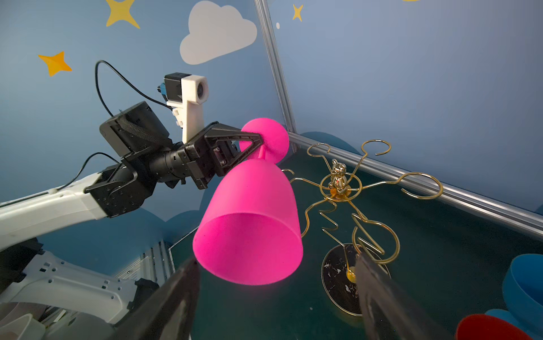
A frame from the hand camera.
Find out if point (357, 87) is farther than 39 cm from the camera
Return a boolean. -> True
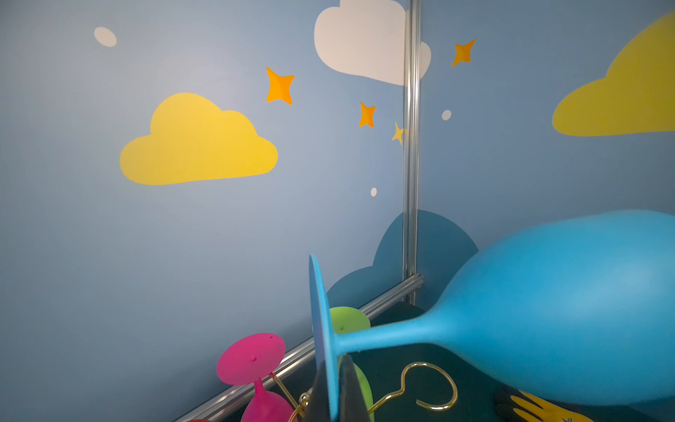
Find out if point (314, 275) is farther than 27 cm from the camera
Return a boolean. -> False
